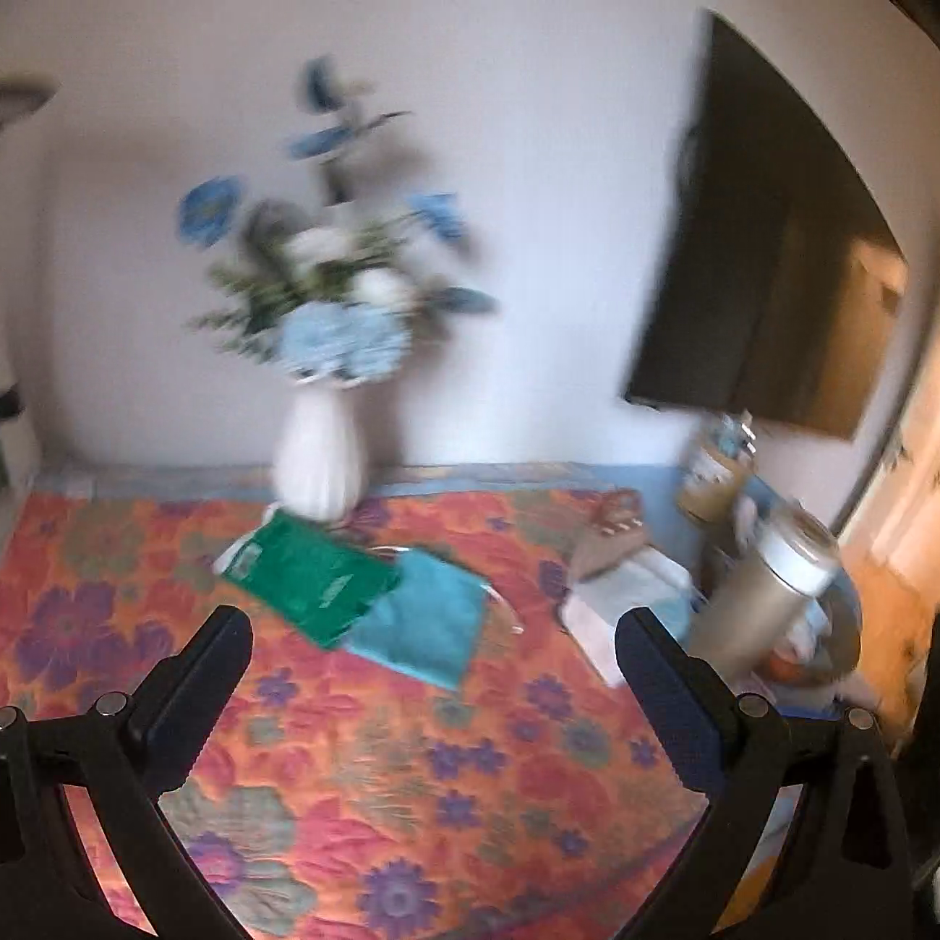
### Of the two sideways gaps around the green cloth located at x=312, y=579, is the gap to the left border the larger one?
(1) yes
(2) no
2

### Drawing a vertical line through the white ribbed vase located at x=319, y=456, how many of the dark flat screen located at x=768, y=290 and the white ribbed vase located at x=319, y=456 lie strictly to its right in the picture: one or none?
(1) one
(2) none
1

### If you cut out the white ribbed vase located at x=319, y=456 and the dark flat screen located at x=768, y=290 and pasted them in a row reversing their left-to-right order, which would be leftmost, the dark flat screen located at x=768, y=290 or the white ribbed vase located at x=319, y=456?
(1) the dark flat screen
(2) the white ribbed vase
1

